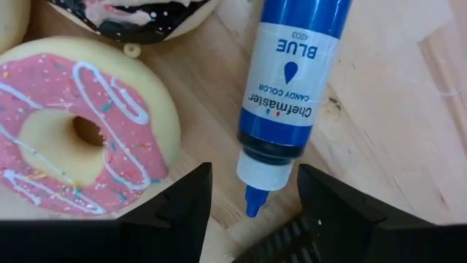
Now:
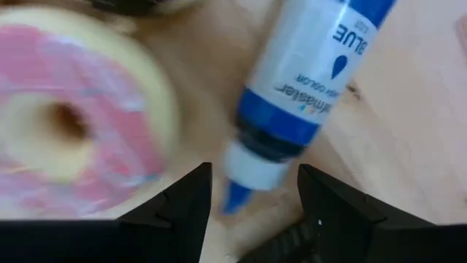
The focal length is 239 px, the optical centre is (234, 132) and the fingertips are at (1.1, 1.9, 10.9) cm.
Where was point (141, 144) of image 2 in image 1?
[146, 151]
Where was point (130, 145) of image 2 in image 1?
[136, 153]
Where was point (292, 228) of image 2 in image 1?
[284, 227]
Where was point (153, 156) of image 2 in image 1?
[157, 162]
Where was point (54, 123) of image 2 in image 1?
[68, 134]
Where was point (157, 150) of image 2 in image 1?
[160, 157]
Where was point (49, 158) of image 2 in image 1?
[66, 166]
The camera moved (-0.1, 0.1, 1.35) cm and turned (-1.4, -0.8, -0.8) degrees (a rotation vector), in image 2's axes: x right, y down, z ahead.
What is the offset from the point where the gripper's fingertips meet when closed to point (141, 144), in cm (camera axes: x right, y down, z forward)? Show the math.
Same point in image 1: (146, 151)
Lens distortion: small
Corrected for the turn = (146, 151) rotated by (1.4, 0.8, 0.8) degrees = (150, 144)
Shift in x = 150 - 141 = 9 px, too small to triangulate
Estimated depth ≈ 9.0 cm
Right of the camera = (x - centre x) * depth / focal length = (141 - 234) * 9.0 / 239 = -3.5 cm
Down from the camera = (y - centre y) * depth / focal length = (144 - 132) * 9.0 / 239 = 0.5 cm
Offset = (right, down, depth) - fingertips = (-3.5, 0.5, 9.0) - (1.1, 1.9, 10.9) = (-4.6, -1.4, -1.9) cm
Between the fingers? no
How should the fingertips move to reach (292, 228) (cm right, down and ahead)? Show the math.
Same point in image 1: (284, 227)
Lens distortion: small
Corrected for the turn = (284, 227) rotated by (1.4, 0.8, 0.8) degrees = (286, 221)
Shift in y = 221 - 228 = -7 px, too small to triangulate
Estimated depth ≈ 14.5 cm
Right of the camera = (x - centre x) * depth / focal length = (292 - 234) * 14.5 / 239 = 3.5 cm
Down from the camera = (y - centre y) * depth / focal length = (228 - 132) * 14.5 / 239 = 5.8 cm
Offset = (right, down, depth) - fingertips = (3.5, 5.8, 14.5) - (1.1, 1.9, 10.9) = (2.4, 3.9, 3.6) cm
Between the fingers? no
